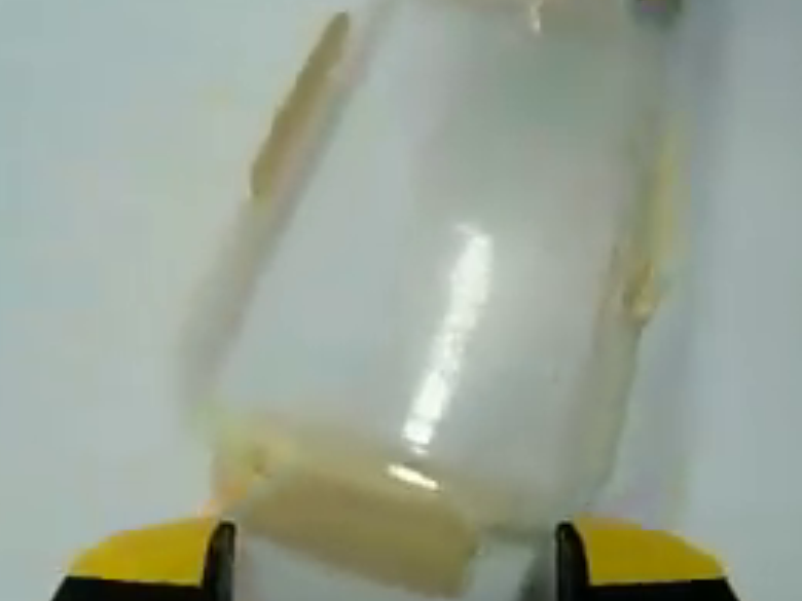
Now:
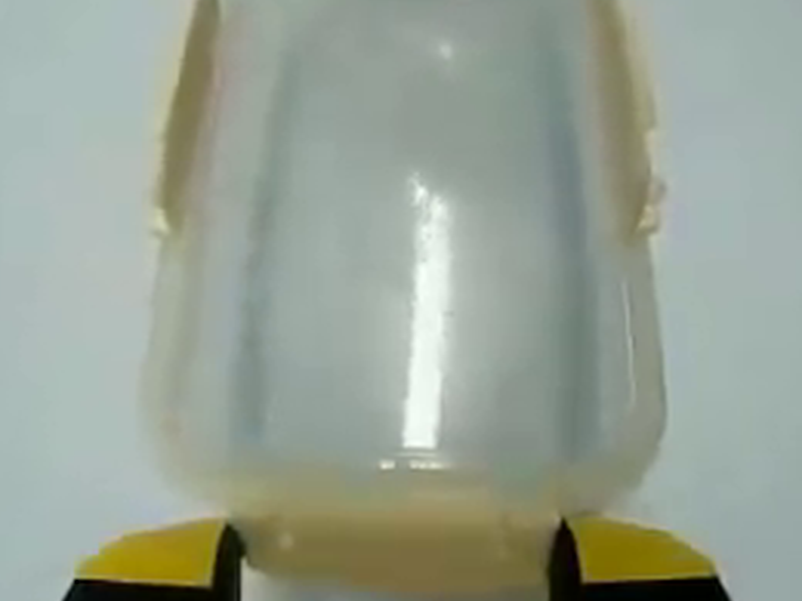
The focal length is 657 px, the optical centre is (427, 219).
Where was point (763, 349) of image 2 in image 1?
out of view
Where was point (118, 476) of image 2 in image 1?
out of view
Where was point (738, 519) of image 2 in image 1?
[799, 29]
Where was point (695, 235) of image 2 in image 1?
out of view
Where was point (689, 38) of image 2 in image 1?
out of view
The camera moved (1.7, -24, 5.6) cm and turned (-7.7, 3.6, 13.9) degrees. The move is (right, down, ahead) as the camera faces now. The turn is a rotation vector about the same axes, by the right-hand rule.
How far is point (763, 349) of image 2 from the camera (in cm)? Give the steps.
Same point in image 1: out of view, so can't triangulate
Estimated depth ≈ 19.7 cm
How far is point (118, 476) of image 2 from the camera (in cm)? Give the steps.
Same point in image 1: out of view, so can't triangulate
Estimated depth ≈ 18.5 cm
